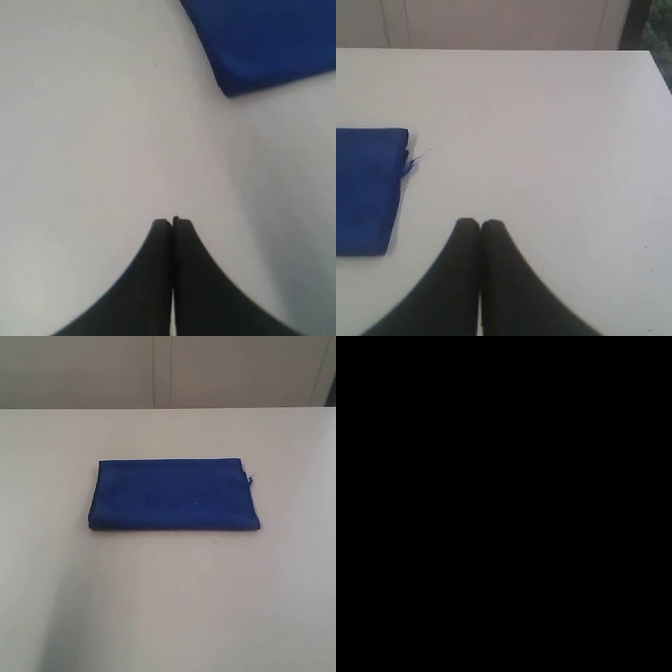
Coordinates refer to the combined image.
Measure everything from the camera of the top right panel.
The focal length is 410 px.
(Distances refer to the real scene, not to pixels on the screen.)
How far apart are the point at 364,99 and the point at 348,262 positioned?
27.7cm

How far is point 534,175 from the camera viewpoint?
507 millimetres

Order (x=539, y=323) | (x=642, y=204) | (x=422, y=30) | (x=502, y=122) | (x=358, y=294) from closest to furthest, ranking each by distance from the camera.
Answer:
1. (x=539, y=323)
2. (x=358, y=294)
3. (x=642, y=204)
4. (x=502, y=122)
5. (x=422, y=30)

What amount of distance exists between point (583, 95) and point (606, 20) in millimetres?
443

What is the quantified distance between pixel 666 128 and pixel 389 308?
1.385 feet

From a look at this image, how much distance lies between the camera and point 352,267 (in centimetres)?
41.2

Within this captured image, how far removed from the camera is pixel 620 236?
450 mm

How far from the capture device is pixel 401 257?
0.422 meters

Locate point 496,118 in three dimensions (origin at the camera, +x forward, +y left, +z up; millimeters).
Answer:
(579, 11, 72)

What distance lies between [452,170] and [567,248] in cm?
16.8

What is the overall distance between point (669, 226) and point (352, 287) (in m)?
0.336

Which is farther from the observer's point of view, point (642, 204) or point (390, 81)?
point (390, 81)

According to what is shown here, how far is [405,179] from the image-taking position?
495 mm

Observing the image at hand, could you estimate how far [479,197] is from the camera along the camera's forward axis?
1.575ft

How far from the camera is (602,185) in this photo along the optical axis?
499 mm

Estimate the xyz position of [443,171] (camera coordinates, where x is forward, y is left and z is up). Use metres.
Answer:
(0.506, 0.075, -0.005)

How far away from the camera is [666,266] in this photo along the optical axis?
1.409 feet

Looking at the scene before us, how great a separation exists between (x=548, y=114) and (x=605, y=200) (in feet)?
0.535

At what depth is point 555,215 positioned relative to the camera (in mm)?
466

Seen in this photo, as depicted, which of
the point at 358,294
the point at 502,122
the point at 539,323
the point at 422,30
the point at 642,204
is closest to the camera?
the point at 539,323

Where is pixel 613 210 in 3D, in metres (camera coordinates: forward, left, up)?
(0.474, -0.123, -0.047)

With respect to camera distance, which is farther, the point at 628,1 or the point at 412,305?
the point at 628,1
